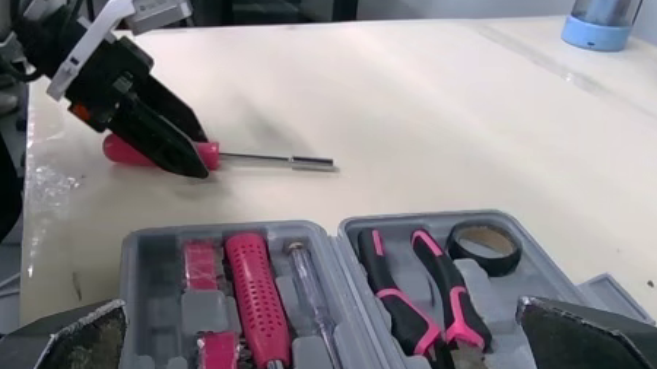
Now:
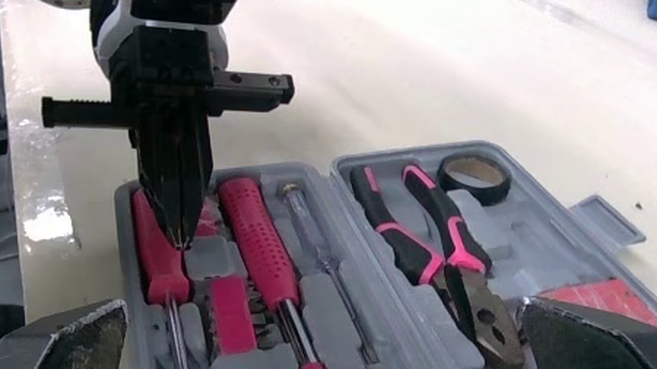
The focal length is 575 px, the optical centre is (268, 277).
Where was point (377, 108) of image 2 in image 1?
[389, 170]
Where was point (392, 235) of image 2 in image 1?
[391, 301]
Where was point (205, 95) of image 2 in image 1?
moved
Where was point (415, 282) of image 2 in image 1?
[409, 352]
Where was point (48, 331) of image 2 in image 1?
on the gripper
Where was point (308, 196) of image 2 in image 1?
[313, 255]
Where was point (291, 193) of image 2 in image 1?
[296, 251]
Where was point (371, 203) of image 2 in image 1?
[375, 267]
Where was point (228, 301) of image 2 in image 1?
[217, 357]
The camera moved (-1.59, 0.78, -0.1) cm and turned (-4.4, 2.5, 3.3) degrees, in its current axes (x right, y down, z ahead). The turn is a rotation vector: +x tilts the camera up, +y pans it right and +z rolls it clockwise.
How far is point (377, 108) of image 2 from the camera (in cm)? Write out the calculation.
In image 1: (389, 170)
Lens distortion: small
With the camera's turn undone = (389, 170) rotated by (4.4, -2.5, -3.3) degrees = (357, 118)
Disparity in x = 357 - 377 = -20 px
Pixels from centre = 357 - 268 = 89 px
Depth = (focal length * move right - pixels from centre * move ahead) / disparity = (575 * (-1.59) - 89 * (-0.1)) / (-20) = (-914.25 - (-8.9)) / (-20) = -905.35 / (-20) = 45.3 cm
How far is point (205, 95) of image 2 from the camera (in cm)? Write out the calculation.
In image 1: it moved, so can't triangulate
Depth by eye ~ 27.1 cm
